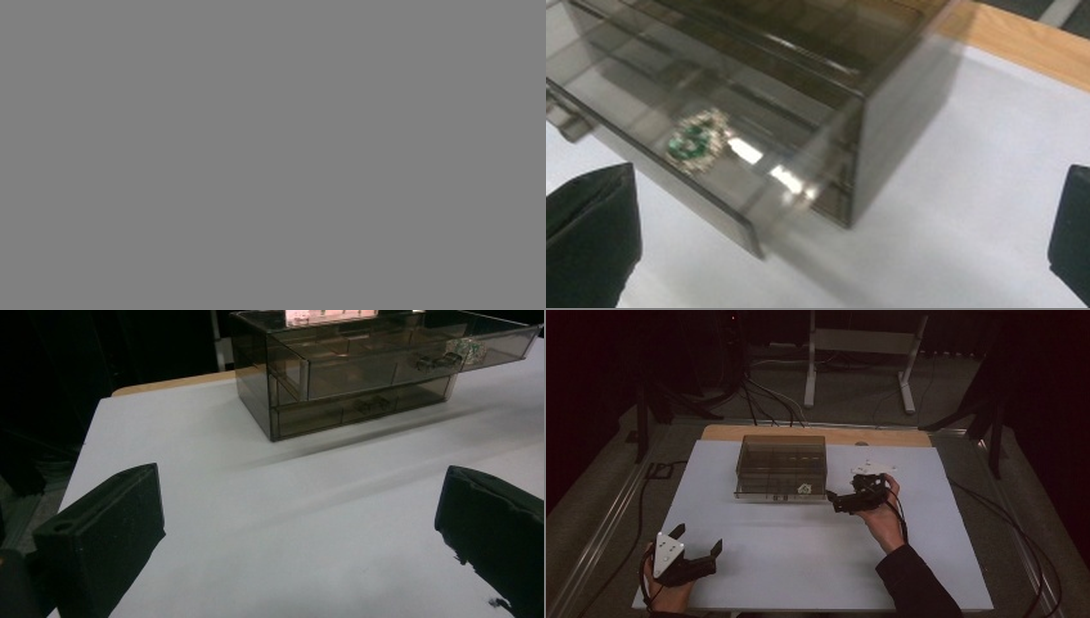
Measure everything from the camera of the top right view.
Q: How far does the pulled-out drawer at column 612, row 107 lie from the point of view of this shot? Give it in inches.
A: Roughly 12.0 in
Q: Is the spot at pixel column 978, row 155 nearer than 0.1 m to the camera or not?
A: No
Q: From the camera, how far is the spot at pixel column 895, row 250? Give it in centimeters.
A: Roughly 23.5 cm
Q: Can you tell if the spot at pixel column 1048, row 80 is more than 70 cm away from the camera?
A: No
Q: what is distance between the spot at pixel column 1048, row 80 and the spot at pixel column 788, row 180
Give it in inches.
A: Roughly 10.0 in
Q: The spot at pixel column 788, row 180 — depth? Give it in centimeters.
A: Roughly 15.1 cm
